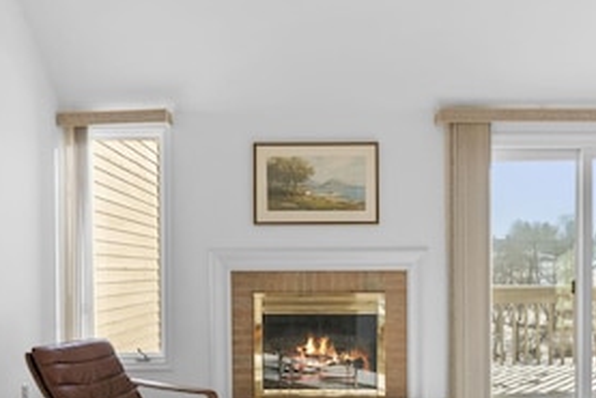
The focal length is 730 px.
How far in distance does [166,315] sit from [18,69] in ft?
5.96

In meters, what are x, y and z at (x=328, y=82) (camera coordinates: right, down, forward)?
(0.21, -0.76, 5.08)

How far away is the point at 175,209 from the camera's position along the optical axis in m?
5.16

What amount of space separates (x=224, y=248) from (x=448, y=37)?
2.03 m

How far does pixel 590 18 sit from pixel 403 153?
4.66 ft

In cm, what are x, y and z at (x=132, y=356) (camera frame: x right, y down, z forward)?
(-117, 112, 509)

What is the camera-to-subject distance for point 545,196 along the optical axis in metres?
5.15

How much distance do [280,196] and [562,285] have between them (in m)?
2.09

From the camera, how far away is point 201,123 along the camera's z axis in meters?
5.21

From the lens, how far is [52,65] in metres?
5.06

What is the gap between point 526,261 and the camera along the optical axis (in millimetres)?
5111

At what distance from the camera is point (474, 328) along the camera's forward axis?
4.91 metres

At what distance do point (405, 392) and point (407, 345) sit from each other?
0.33 meters

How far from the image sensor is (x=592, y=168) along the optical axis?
514 cm

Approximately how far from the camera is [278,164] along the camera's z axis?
5140 mm

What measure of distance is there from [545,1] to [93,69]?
2.92 m

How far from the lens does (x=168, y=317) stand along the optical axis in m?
5.07

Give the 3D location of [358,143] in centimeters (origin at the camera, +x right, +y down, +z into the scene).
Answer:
(42, -37, 513)
